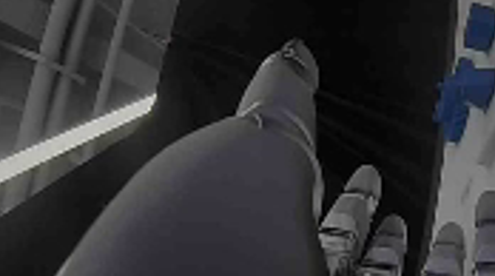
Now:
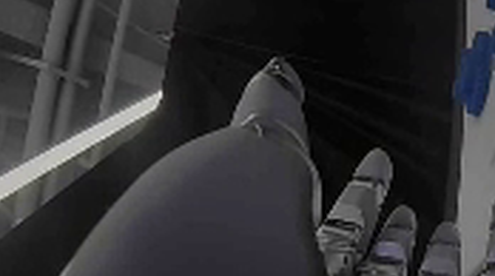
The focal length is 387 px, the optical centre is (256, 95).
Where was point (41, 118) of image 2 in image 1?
[35, 110]
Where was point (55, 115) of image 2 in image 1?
[50, 108]
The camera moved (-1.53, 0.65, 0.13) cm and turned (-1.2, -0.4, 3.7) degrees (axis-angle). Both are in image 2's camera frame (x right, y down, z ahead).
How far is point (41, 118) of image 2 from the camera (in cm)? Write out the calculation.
Same point in image 1: (35, 110)
Lens distortion: too large to triangulate
Estimated depth ≈ 227.8 cm
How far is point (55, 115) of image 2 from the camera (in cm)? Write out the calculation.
Same point in image 1: (50, 108)
Lens distortion: too large to triangulate
Estimated depth ≈ 237.2 cm
